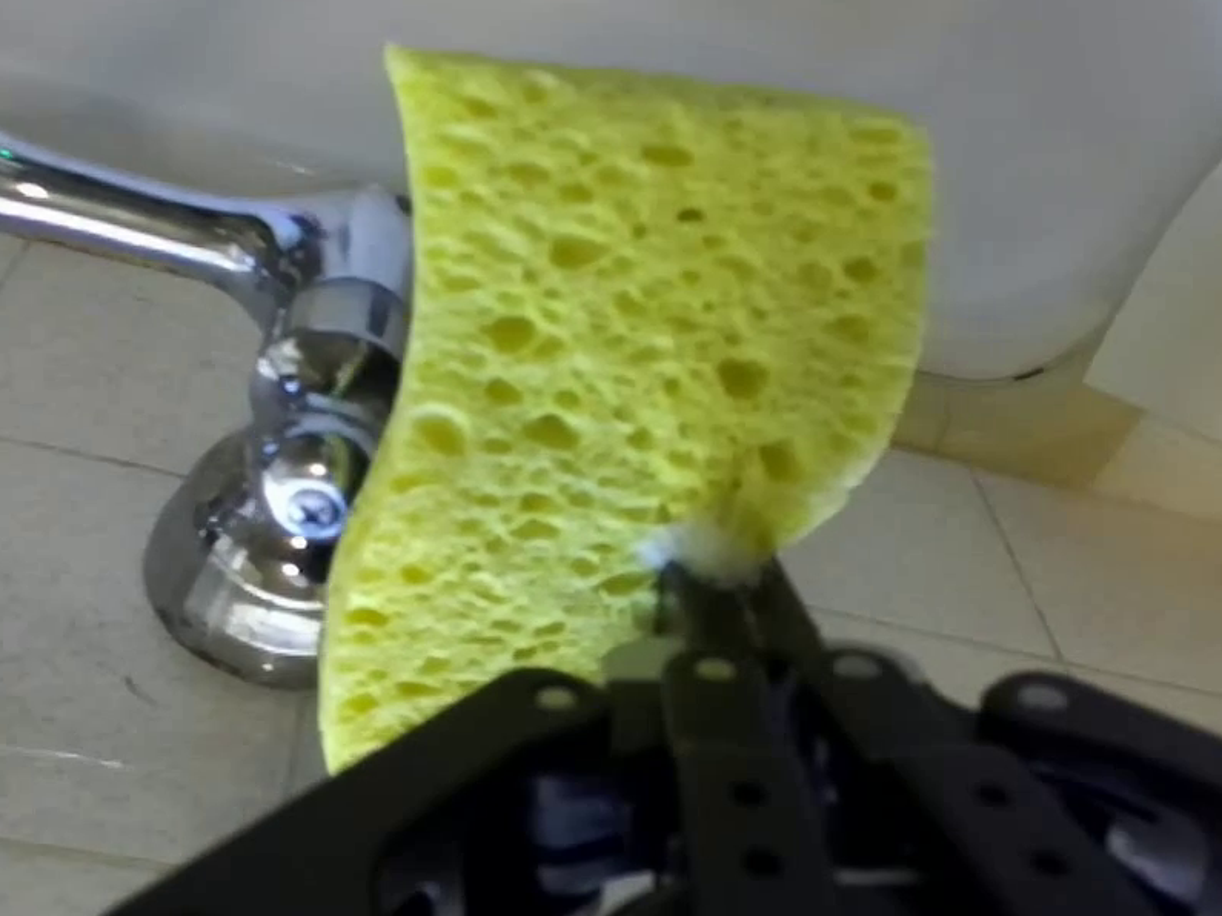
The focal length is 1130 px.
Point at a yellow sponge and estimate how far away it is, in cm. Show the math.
Location: (655, 300)
Edge pixels: (392, 412), (873, 465)
Size in pixels = sqrt((873 - 392)**2 + (465 - 412)**2) = 484 px
Physical size ~ 6.1 cm
Depth = focal length * physical size / size in pixels = 1130 * 6.1 / 484 = 14.2 cm
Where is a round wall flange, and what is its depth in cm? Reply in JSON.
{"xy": [240, 560], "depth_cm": 25.2}
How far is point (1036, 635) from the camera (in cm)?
34.3
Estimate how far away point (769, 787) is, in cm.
9.8
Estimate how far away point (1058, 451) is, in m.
0.404
